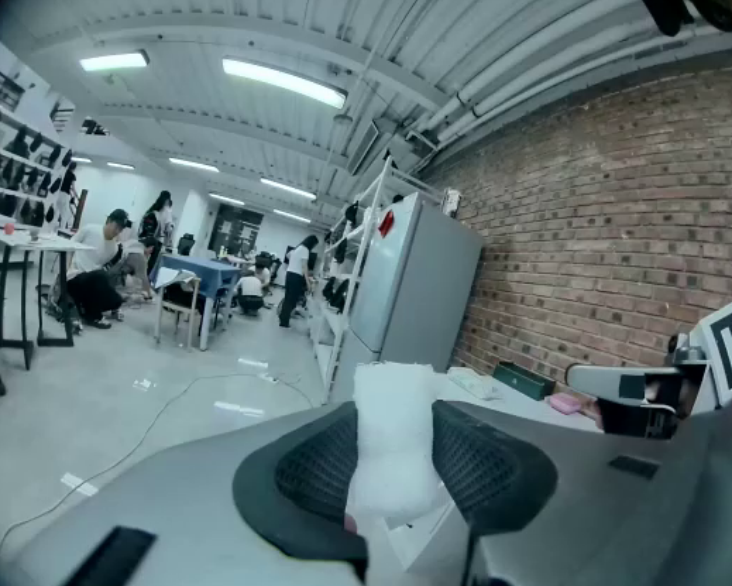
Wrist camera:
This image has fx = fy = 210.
From where this photo was taken, how far away is point (394, 254)?
(A) 2.3m
(B) 4.9m
(C) 1.1m
(D) 0.5m
C
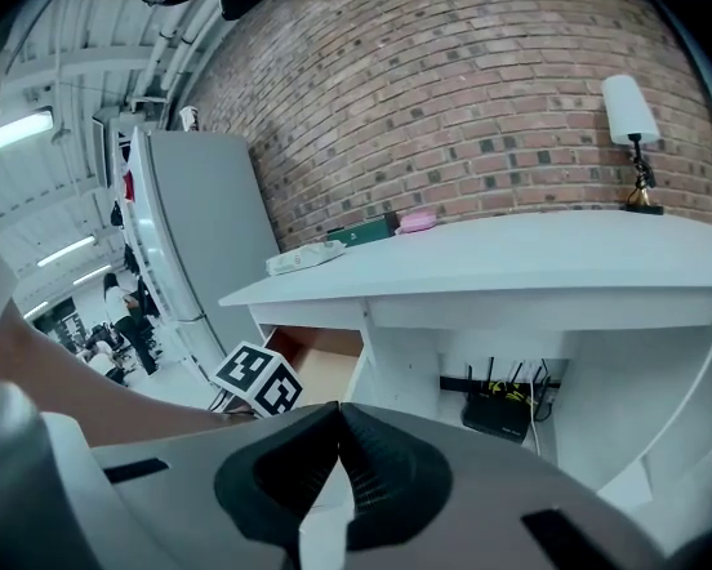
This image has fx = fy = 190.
From where this photo was taken, how far away is point (334, 346)?
(A) 0.9m
(B) 0.5m
B
